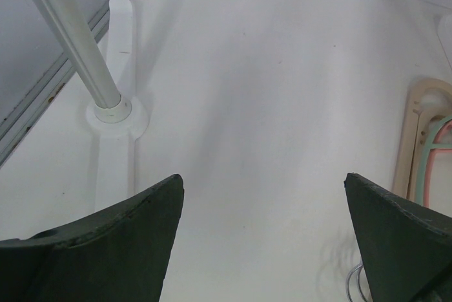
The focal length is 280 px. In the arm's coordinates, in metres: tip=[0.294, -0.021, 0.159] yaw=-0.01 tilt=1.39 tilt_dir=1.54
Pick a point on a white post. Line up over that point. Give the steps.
White post: pixel (97, 78)
Spot straight below the gripper: (243, 237)
Error right in the picture ≈ -0.144 m
Error up in the picture ≈ 0.121 m
Picture right, in the arm's axes = (cos(yaw), sin(yaw)) = (cos(-0.01), sin(-0.01)) = (1.000, -0.010)
Picture up, in the arm's axes = (-sin(yaw), cos(yaw)) = (0.010, 1.000)
Move = error right * picture right + error up * picture up = -0.144 * (1.000, -0.010) + 0.121 * (0.010, 1.000) = (-0.143, 0.122) m
Target = tip + move = (0.294, -0.021) + (-0.143, 0.122) = (0.151, 0.101) m
Length of the move = sqrt((-0.143)^2 + 0.122^2) = 0.188 m
Lined up to begin with (within 0.02 m)? 0.188 >= 0.02, so no
